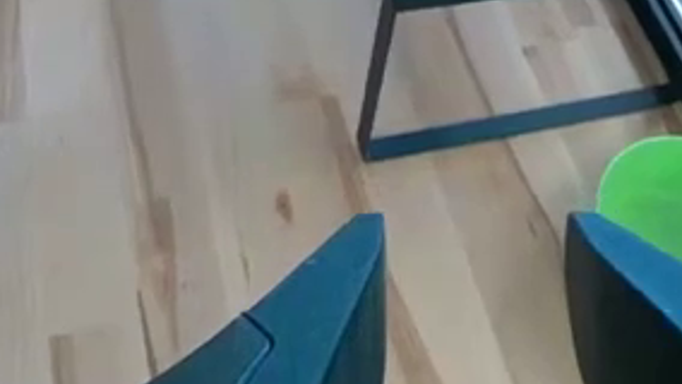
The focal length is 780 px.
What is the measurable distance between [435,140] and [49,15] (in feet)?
0.821

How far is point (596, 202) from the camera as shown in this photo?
46.5cm

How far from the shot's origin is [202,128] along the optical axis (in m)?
0.466

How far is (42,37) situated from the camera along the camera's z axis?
484 millimetres

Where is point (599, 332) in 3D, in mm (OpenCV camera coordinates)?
(31, 17, 93)

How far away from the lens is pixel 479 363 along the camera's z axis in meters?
0.417

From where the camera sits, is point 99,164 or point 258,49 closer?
point 99,164

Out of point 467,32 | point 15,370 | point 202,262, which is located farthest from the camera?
point 467,32

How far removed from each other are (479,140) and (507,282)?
0.300 feet

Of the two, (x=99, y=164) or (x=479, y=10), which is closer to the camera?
(x=99, y=164)

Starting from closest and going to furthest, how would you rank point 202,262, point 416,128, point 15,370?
point 15,370 < point 202,262 < point 416,128

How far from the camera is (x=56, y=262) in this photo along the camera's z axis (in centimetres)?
42.2

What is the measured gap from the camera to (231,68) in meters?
0.487

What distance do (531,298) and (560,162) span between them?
0.093 m

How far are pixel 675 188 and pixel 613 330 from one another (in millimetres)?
407

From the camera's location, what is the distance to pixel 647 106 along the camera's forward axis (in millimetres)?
501

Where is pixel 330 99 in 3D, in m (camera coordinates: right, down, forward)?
(-0.005, -0.058, 0.482)

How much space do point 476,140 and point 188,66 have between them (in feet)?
0.598

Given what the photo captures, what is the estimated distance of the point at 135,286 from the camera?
42.1 centimetres

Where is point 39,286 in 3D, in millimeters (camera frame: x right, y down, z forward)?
(-150, 47, 417)

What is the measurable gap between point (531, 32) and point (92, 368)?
33.9cm

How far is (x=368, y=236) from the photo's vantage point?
0.319 feet

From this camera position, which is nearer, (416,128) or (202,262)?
(202,262)
